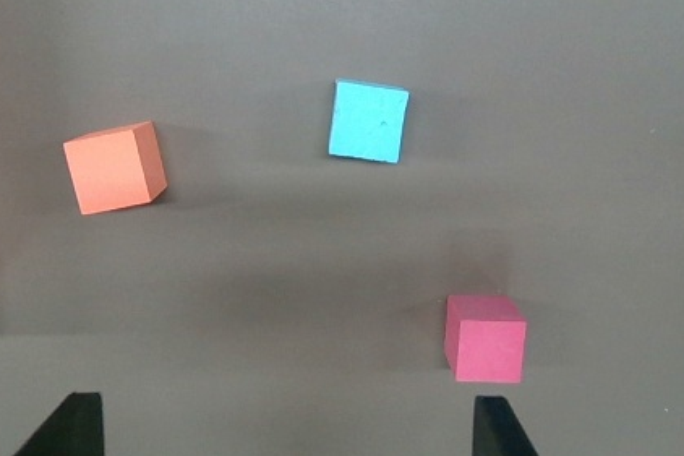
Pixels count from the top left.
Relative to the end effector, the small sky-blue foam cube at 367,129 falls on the right.
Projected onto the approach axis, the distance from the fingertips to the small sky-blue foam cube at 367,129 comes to 14.0 inches.
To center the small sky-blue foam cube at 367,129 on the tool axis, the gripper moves 1.5 inches to the right and 2.6 inches up.
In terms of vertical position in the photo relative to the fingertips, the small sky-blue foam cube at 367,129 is further up.
